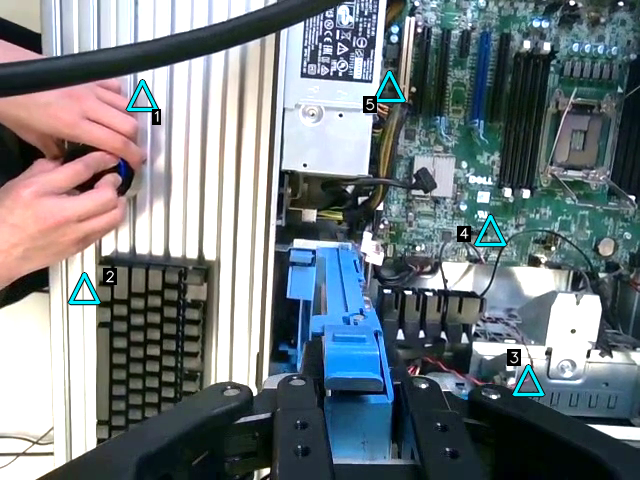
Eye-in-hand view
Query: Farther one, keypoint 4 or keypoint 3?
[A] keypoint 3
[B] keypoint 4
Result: B
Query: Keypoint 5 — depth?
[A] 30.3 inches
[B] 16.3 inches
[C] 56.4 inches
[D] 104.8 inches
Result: B
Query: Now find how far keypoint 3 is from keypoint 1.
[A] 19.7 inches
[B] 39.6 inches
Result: A
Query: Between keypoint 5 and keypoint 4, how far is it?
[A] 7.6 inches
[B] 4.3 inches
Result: A
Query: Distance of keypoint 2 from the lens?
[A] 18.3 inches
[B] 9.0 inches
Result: A
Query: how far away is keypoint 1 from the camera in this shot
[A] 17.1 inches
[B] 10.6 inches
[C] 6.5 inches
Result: A
